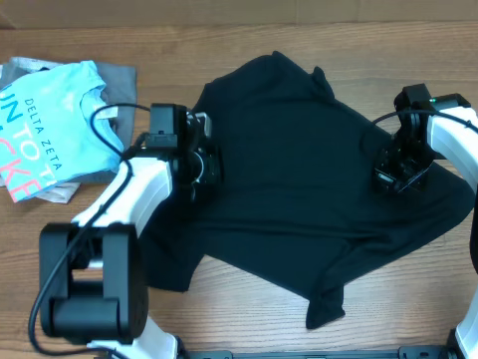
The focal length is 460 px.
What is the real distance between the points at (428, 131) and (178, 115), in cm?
38.9
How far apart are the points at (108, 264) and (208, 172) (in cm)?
38.2
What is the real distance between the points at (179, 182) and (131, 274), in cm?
39.0
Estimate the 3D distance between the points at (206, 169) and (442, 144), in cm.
40.7
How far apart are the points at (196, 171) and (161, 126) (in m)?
0.110
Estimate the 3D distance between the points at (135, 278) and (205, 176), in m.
0.366
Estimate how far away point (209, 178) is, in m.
0.820
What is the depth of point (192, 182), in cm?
83.0
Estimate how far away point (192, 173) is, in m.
0.774
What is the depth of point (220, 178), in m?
0.813
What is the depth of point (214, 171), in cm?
81.6
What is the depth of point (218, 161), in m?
0.814
